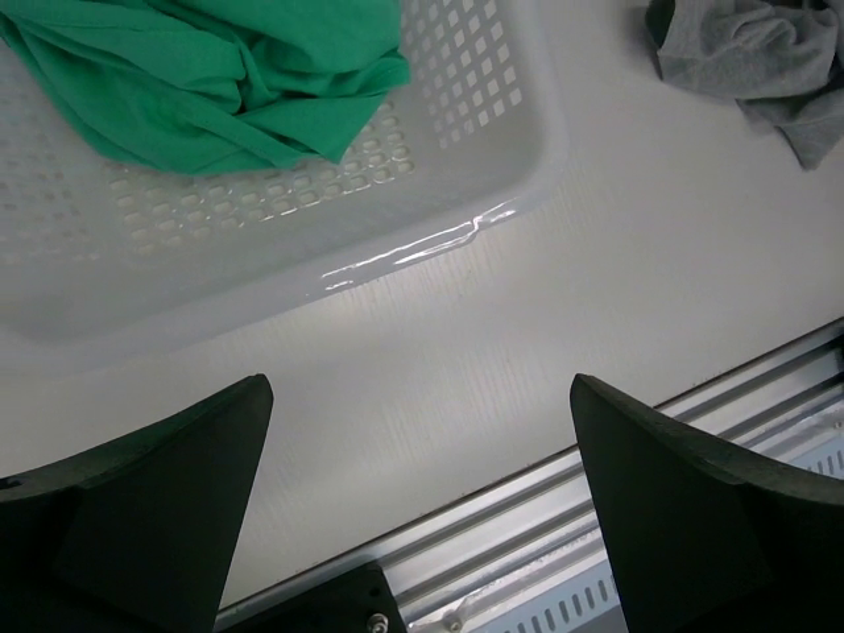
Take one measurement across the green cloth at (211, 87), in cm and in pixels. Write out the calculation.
Actual span ≈ 17.0 cm
Endpoints: (42, 87), (392, 87)
Span in the image = 392 − 42 = 350 px
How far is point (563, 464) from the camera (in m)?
0.365
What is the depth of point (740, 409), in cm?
40.1
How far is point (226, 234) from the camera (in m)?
0.297
